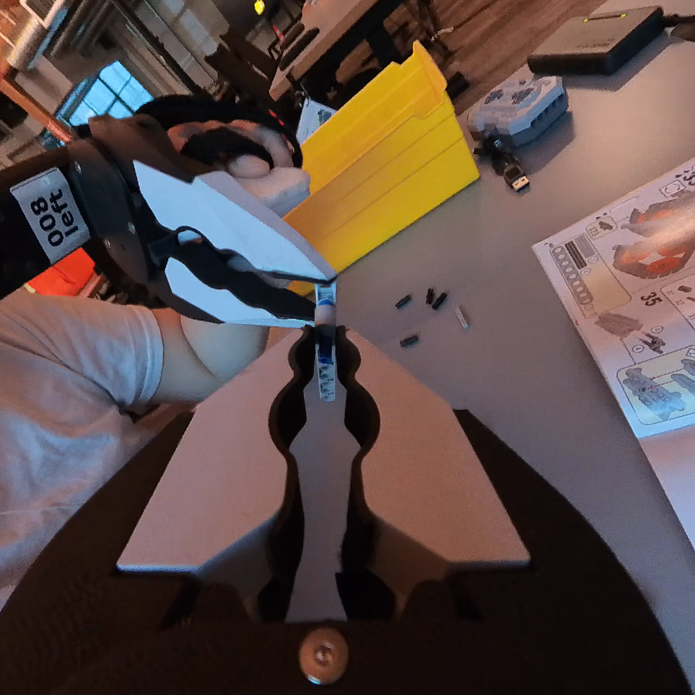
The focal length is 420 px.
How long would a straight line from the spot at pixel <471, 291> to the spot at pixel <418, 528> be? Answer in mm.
318 millimeters

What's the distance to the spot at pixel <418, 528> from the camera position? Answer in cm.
6.9 centimeters

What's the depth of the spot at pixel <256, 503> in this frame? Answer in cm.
7.2 centimeters

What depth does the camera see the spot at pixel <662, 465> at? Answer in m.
0.199 meters

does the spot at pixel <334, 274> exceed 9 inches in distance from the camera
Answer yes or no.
no

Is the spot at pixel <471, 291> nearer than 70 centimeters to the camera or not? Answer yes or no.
yes

